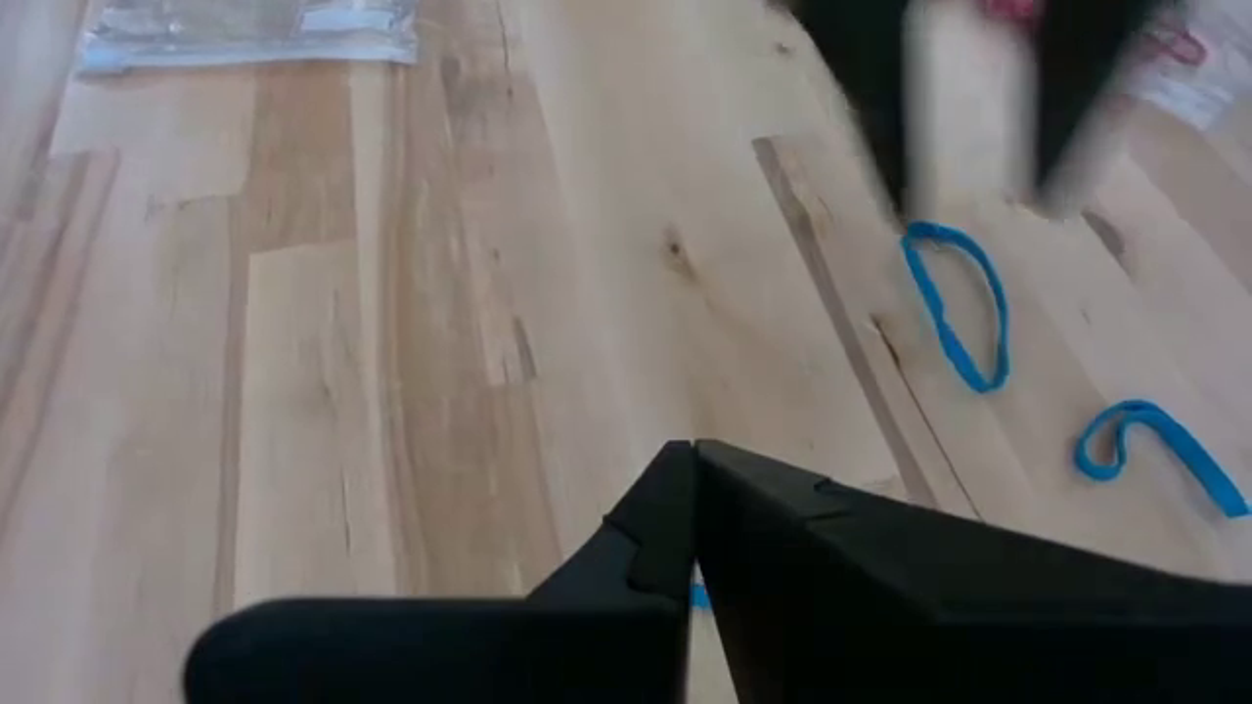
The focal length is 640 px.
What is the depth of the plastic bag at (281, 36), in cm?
31.8
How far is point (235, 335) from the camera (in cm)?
23.7
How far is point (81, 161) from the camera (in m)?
0.277
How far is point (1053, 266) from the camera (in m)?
0.264
